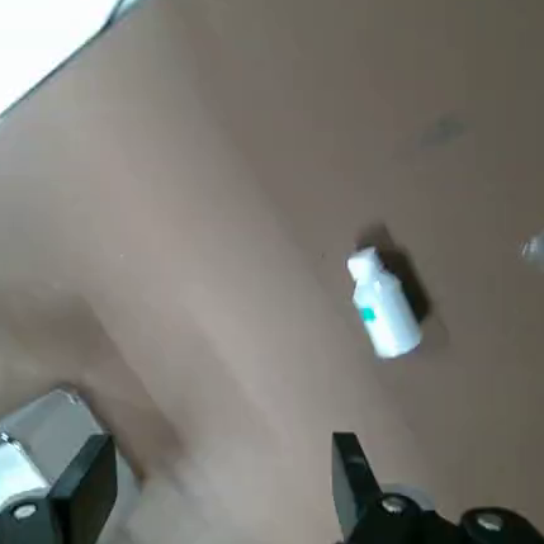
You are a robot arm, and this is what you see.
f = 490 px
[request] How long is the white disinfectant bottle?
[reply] roughly 10.4 cm
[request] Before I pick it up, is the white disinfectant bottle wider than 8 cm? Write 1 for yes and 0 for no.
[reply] 0
